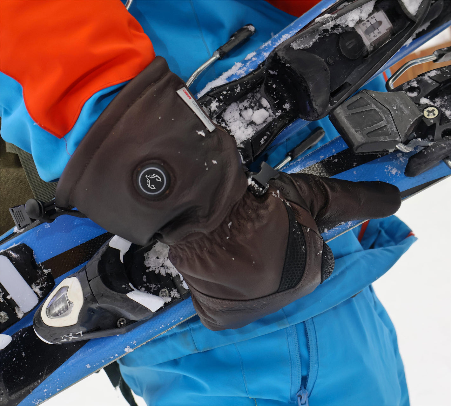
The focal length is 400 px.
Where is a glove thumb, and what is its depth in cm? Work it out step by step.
Pixel: (342, 198)
Opposite edges: (284, 192), (399, 204)
Size in pixels = sqrt((399 - 284)**2 + (204 - 192)**2) = 116 px
True size ~ 12.8 cm
Distance from the camera = focal length * true size / size in pixels = 400 * 12.8 / 116 = 44.1 cm
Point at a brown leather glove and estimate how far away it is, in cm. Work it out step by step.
Pixel: (210, 203)
Opposite edges: (88, 135), (331, 271)
Size in pixels = sqrt((331 - 88)**2 + (271 - 135)**2) = 278 px
True size ~ 25.3 cm
Distance from the camera = focal length * true size / size in pixels = 400 * 25.3 / 278 = 36.4 cm
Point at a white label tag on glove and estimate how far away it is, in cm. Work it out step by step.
Pixel: (195, 108)
Opposite edges: (180, 89), (213, 129)
Size in pixels = sqrt((213 - 180)**2 + (129 - 89)**2) = 52 px
True size ~ 4.8 cm
Distance from the camera = focal length * true size / size in pixels = 400 * 4.8 / 52 = 36.9 cm
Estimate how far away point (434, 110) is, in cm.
47.3
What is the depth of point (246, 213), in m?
0.375
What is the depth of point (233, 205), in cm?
36.9
